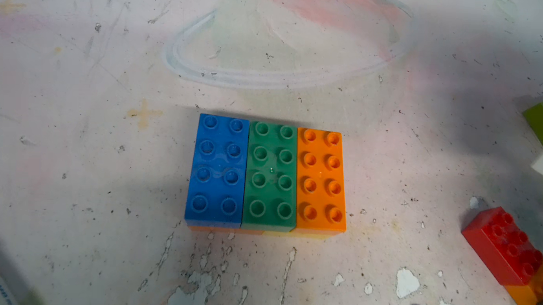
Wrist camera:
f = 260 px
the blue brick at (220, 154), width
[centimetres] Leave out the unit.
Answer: 3.1
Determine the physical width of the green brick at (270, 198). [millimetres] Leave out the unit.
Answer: 31
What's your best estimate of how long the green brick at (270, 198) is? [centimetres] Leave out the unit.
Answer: 6.5
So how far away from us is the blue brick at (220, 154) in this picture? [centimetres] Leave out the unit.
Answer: 16.3
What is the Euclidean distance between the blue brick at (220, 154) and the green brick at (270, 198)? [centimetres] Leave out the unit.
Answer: 4.0
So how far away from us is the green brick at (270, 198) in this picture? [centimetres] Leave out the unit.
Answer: 16.0
